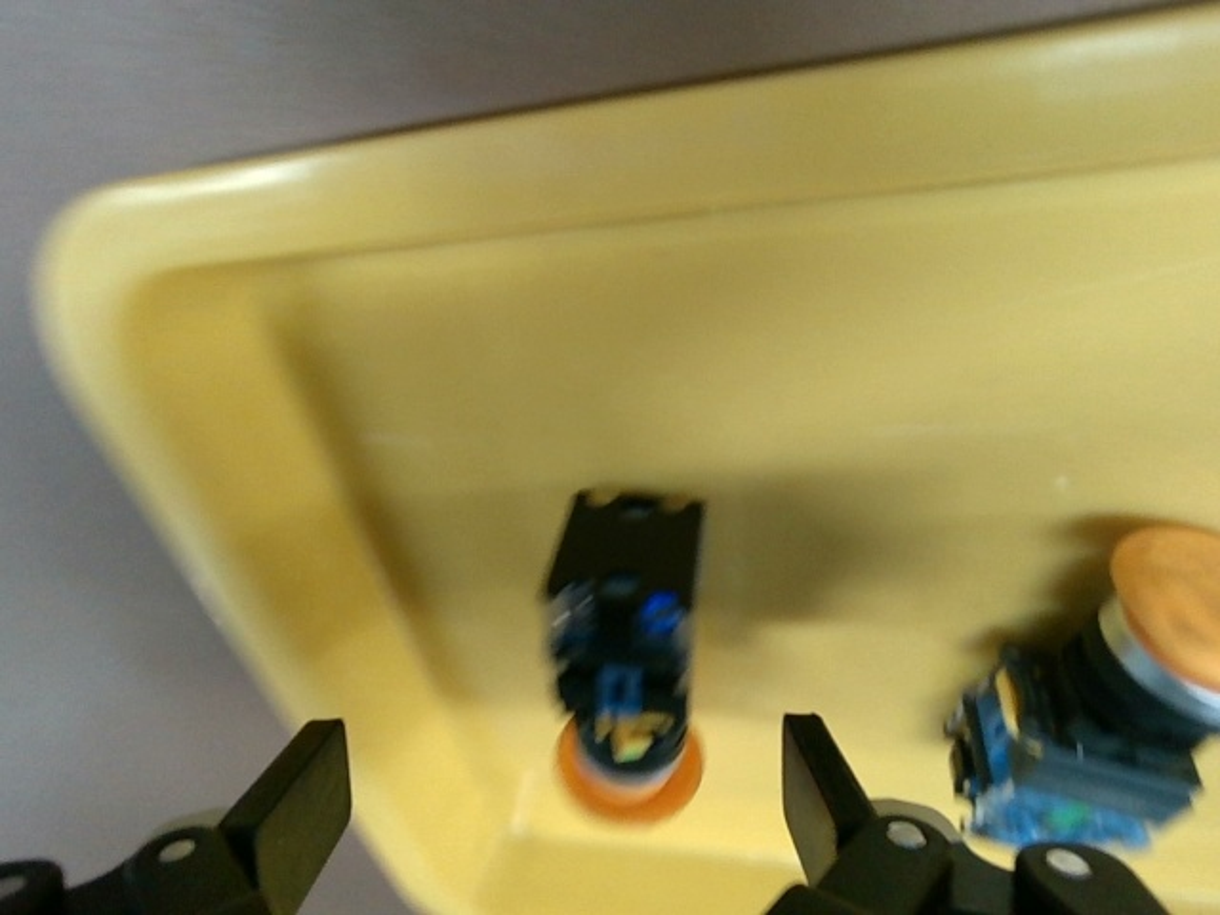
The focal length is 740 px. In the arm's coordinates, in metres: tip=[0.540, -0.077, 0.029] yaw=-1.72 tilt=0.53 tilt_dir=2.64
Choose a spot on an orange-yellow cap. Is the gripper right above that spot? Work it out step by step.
Orange-yellow cap: pixel (626, 797)
Spot straight below the gripper: (565, 729)
Gap right in the image ≈ 0.014 m
Gap up in the image ≈ -0.022 m
Image right, in the arm's axes = (cos(yaw), sin(yaw)) = (cos(-1.72), sin(-1.72)) = (-0.149, -0.989)
Image up, in the arm's axes = (-sin(yaw), cos(yaw)) = (0.989, -0.149)
Move = gap right · image right + gap up · image up = 0.014 · (-0.149, -0.989) + (-0.022) · (0.989, -0.149) = (-0.024, -0.011) m
New position = tip + move = (0.540, -0.077) + (-0.024, -0.011) = (0.516, -0.088) m
Length of the move = √((-0.024)² + (-0.011)²) = 0.026 m
Lined up (within 0.02 m)? 0.026 ≥ 0.02, so no
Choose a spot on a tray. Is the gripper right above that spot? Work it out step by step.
Tray: pixel (384, 344)
Spot straight below the gripper: (565, 729)
Gap right in the image ≈ -0.043 m
Gap up in the image ≈ 0.075 m
Image right, in the arm's axes = (cos(yaw), sin(yaw)) = (cos(-1.72), sin(-1.72)) = (-0.149, -0.989)
Image up, in the arm's axes = (-sin(yaw), cos(yaw)) = (0.989, -0.149)
Move = gap right · image right + gap up · image up = -0.043 · (-0.149, -0.989) + 0.075 · (0.989, -0.149) = (0.081, 0.031) m
New position = tip + move = (0.540, -0.077) + (0.081, 0.031) = (0.621, -0.046) m
Length of the move = √(0.081² + 0.031²) = 0.087 m
Lined up (within 0.02 m)? 0.087 ≥ 0.02, so no
